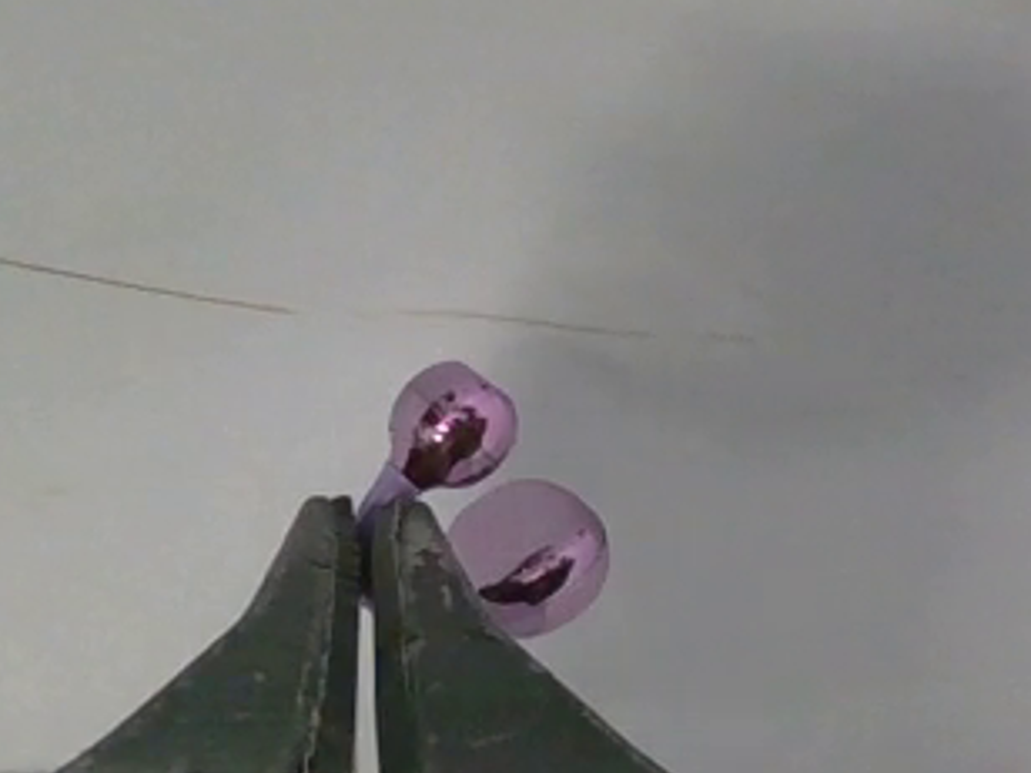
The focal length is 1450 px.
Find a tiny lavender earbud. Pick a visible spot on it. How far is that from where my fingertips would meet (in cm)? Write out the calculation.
Where the fingertips would meet: at (368, 527), depth ≈ 14.9 cm
Tiny lavender earbud: at (453, 413), depth ≈ 14.5 cm
Ahead = object depth - fingertip depth = 14.5 - 14.9 = -0.4 cm
Right of the fingertips ≈ 0.9 cm
Down from the fingertips ≈ -1.2 cm
Distance = sqrt(ahead^2 + right^2 + down^2) = sqrt((-0.4)^2 + 0.9^2 + (-1.2)^2) = 1.6 cm
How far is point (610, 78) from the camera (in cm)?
17.5
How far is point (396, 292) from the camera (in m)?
0.176
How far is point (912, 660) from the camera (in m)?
0.259
